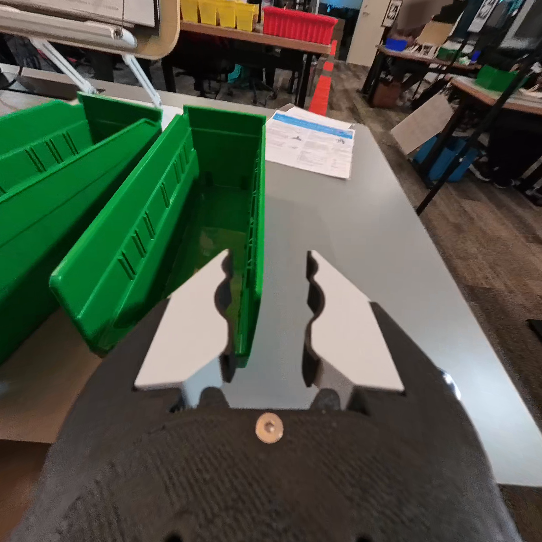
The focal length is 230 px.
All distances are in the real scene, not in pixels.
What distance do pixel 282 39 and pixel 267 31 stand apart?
134mm

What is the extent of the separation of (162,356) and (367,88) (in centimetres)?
554.8

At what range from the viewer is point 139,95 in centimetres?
57.5

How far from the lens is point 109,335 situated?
0.477 feet

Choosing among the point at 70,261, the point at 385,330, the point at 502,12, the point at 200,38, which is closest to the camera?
the point at 385,330

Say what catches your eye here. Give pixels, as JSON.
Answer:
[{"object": "round metal grommet", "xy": [448, 381]}]

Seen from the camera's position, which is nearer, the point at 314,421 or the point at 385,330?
the point at 314,421

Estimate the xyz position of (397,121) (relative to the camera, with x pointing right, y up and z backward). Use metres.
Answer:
(1.801, 2.130, -3.234)

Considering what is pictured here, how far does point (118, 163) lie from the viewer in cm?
22.6

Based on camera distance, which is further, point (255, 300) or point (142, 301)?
point (142, 301)

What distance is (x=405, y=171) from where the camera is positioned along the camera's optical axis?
7.273 feet

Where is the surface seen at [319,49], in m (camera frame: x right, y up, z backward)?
(0.277, 1.274, -1.307)

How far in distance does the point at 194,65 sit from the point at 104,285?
2.490 metres

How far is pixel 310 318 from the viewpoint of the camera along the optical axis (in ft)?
0.759

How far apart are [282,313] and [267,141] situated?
1.361 ft

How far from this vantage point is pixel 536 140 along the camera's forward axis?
2018 millimetres

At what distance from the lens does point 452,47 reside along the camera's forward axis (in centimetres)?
339.3

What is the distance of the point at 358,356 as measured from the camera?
0.230 ft
